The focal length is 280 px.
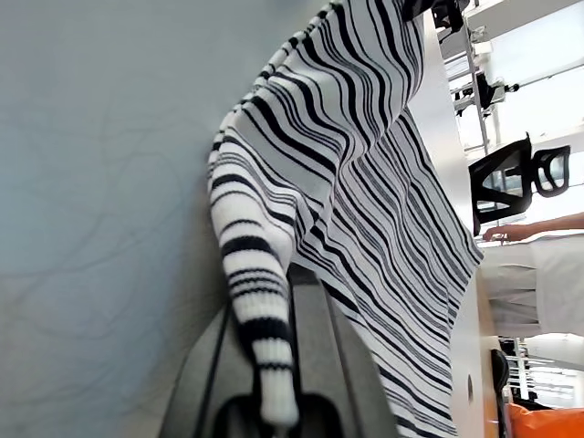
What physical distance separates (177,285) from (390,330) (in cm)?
13.8

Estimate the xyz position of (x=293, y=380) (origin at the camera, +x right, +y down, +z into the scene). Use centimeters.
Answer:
(0.1, 3.2, 6.2)

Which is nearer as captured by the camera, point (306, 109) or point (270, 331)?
point (270, 331)

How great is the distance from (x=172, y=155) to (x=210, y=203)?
0.82 inches

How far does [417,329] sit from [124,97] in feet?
0.728

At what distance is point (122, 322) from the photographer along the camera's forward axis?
0.081m

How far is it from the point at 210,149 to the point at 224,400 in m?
0.088

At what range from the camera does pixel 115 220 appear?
0.271 ft

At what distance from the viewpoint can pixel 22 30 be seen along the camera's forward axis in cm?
6.9

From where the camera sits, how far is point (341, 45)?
0.490 feet

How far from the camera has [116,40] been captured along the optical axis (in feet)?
0.284

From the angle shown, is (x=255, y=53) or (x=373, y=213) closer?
(x=255, y=53)

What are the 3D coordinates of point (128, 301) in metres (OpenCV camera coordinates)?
(-0.048, 0.019, 0.083)

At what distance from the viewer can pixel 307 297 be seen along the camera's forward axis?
80 mm

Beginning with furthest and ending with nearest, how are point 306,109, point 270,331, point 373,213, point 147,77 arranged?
1. point 373,213
2. point 306,109
3. point 147,77
4. point 270,331

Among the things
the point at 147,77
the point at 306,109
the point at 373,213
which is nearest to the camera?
the point at 147,77

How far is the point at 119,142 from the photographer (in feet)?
0.279

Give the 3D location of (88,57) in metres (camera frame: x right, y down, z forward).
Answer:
(-0.059, -0.053, 0.081)

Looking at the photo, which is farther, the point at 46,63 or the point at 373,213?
the point at 373,213

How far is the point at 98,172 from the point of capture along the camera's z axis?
81 millimetres

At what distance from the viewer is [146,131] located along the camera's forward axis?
91mm

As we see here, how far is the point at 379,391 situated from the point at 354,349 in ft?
0.033

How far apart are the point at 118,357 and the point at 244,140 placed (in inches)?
3.49
